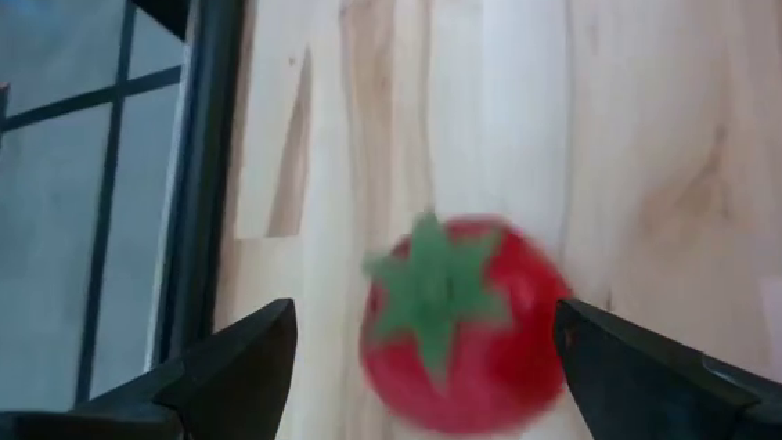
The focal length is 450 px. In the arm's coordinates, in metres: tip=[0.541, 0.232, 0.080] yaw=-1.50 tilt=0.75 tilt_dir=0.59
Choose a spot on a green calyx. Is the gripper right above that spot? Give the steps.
Green calyx: pixel (436, 295)
Spot straight below the gripper: (441, 327)
Error right in the image ≈ -0.001 m
Error up in the image ≈ 0.009 m
Image right, in the arm's axes = (cos(yaw), sin(yaw)) = (cos(-1.50), sin(-1.50)) = (0.071, -0.997)
Image up, in the arm's axes = (-sin(yaw), cos(yaw)) = (0.997, 0.071)
Move = error right × image right + error up × image up = -0.001 × (0.071, -0.997) + 0.009 × (0.997, 0.071) = (0.009, 0.002) m
Goal = tip + move = (0.541, 0.232) + (0.009, 0.002) = (0.550, 0.234) m
Distance to move = √(0.009² + 0.002²) = 0.009 m
Lined up (within 0.02 m)? 0.009 < 0.02, so yes
